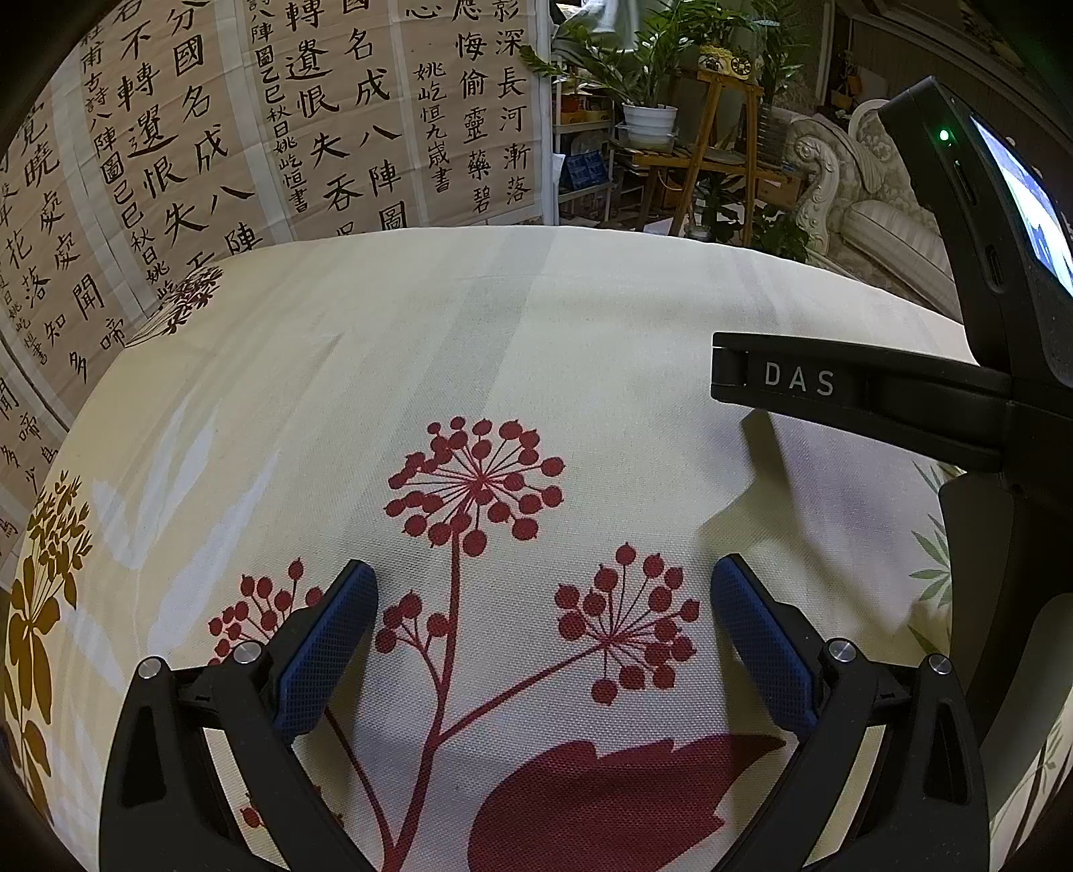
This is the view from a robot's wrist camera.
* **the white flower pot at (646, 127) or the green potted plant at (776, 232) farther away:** the green potted plant
